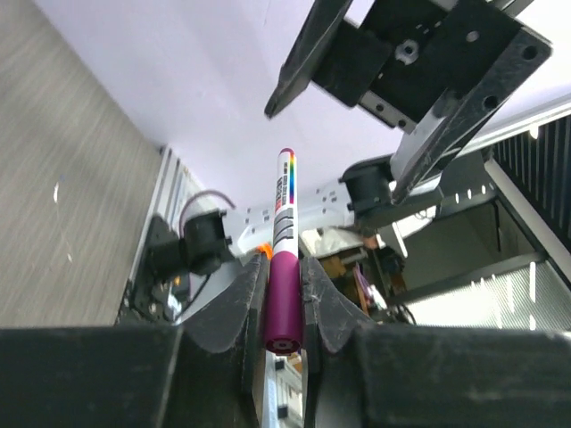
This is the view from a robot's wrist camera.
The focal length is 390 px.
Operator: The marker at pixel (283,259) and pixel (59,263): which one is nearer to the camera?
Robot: The marker at pixel (283,259)
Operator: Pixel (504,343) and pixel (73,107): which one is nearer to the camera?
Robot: Pixel (504,343)
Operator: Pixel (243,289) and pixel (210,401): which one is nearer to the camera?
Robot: Pixel (210,401)
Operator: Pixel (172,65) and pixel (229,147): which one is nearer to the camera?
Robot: Pixel (172,65)
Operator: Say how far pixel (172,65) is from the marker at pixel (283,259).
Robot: Approximately 26.9 in
